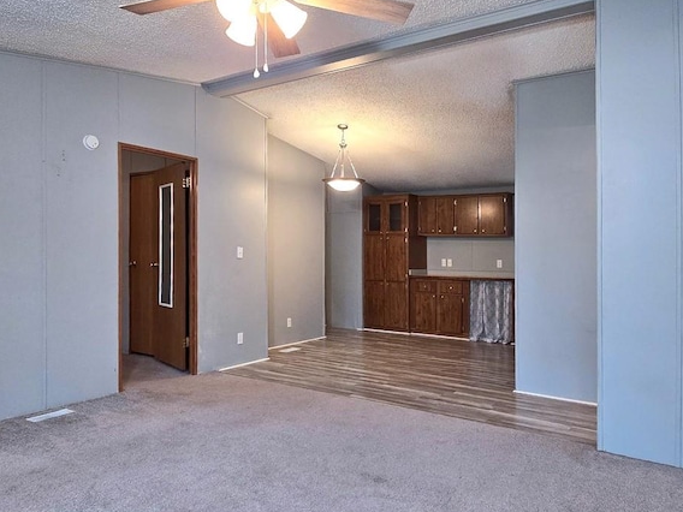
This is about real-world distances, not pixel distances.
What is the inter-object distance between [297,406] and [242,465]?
3.61 ft

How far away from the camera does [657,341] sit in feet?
9.41

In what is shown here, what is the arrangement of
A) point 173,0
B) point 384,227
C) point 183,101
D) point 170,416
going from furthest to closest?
point 384,227 > point 183,101 > point 170,416 > point 173,0

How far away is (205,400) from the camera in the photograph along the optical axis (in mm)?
4139

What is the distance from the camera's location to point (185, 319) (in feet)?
16.8

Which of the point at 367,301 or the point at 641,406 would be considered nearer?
the point at 641,406

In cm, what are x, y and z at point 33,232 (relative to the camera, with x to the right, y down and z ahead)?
(-238, -18, 386)

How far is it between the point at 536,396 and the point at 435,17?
10.5 ft

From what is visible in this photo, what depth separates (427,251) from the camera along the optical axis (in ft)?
26.9

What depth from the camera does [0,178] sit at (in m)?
3.68

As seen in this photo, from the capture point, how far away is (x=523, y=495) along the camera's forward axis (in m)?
2.50

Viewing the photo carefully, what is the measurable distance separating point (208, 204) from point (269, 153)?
1.57 metres

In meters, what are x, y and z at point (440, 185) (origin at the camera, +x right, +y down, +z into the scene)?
(1.57, -1.12, 7.71)

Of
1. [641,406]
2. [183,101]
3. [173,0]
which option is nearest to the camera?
[173,0]

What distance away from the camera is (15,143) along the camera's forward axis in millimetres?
3757

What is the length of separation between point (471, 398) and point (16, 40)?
4448 millimetres

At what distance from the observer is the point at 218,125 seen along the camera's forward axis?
524 cm

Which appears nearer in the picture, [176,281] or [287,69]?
[287,69]

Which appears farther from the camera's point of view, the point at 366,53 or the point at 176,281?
the point at 176,281

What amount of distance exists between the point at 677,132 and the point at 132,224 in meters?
5.55

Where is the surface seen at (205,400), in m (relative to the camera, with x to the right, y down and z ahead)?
(-1.13, 1.20, 4.14)

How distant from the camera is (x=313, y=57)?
420cm

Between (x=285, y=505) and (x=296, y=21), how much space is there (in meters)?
2.41
